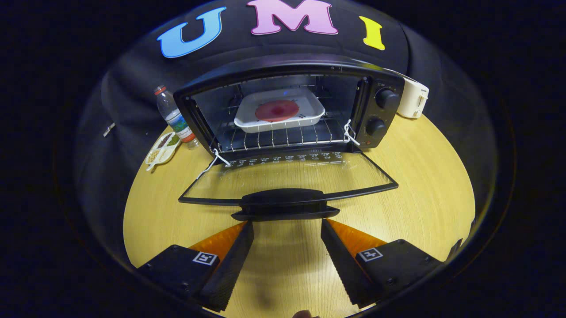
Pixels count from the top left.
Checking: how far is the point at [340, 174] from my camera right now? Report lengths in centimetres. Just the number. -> 23.0
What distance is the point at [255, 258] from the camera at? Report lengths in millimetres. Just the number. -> 147
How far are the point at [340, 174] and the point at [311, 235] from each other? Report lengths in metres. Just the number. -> 0.123
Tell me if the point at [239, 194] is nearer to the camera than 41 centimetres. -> Yes
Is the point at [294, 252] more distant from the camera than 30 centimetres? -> No
